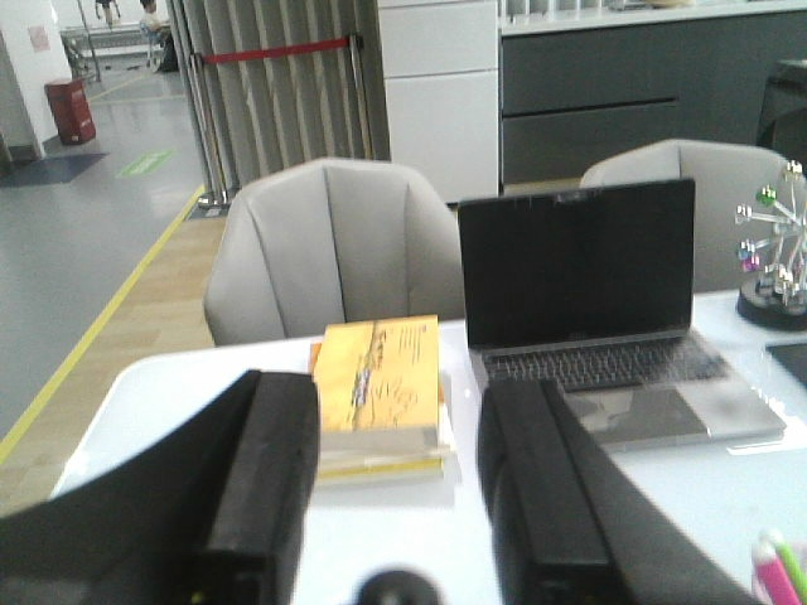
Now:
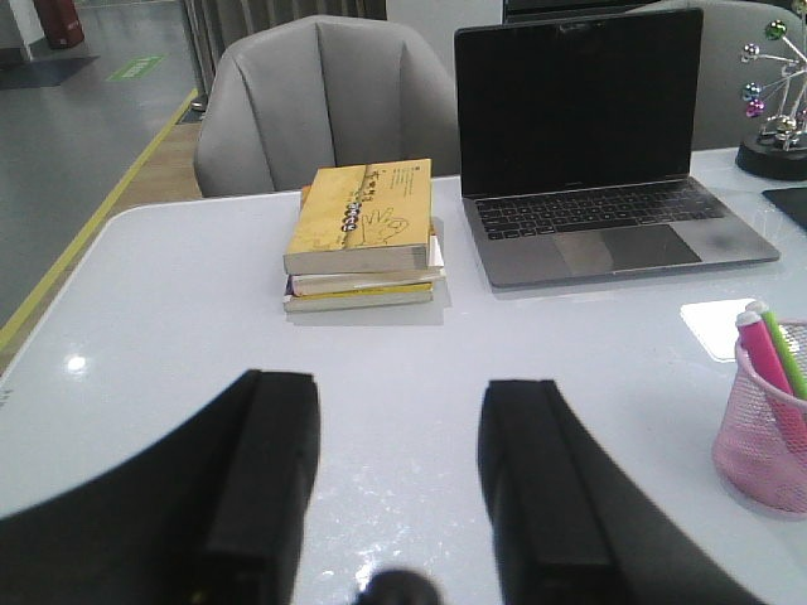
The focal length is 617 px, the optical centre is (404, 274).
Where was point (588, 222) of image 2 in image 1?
[595, 382]
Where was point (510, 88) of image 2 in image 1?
[512, 250]
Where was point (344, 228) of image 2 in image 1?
[354, 403]
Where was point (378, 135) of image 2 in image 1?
[384, 268]
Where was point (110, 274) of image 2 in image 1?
[120, 441]
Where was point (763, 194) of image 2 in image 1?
[766, 349]
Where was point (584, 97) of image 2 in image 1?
[584, 257]
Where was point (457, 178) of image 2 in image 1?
[463, 326]
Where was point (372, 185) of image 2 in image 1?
[380, 349]
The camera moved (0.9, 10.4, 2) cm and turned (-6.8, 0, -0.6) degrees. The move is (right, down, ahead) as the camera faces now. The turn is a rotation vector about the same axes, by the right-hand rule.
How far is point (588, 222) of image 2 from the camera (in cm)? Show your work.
Same point in image 1: (595, 382)
Lens distortion: small
Corrected for the turn = (595, 382) rotated by (6.8, 0, 0.6) degrees = (592, 310)
Disparity in y = 310 - 222 = 88 px
Pixels from centre = 310 - 274 = 36 px
Depth = (focal length × move down - pixels from centre × move ahead) / disparity = (617 × 10.4 - 36 × 2) / 88 = (6416.8 - 72) / 88 = 6344.8 / 88 = 72.1 cm
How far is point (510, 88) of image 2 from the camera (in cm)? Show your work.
Same point in image 1: (512, 250)
Lens distortion: small
Corrected for the turn = (512, 250) rotated by (6.8, 0, 0.6) degrees = (514, 177)
Disparity in y = 177 - 88 = 89 px
Pixels from centre = 177 - 274 = -97 px
Depth = (focal length × move down - pixels from centre × move ahead) / disparity = (617 × 10.4 - (-97) × 2) / 89 = (6416.8 - (-194)) / 89 = 6610.8 / 89 = 74.3 cm
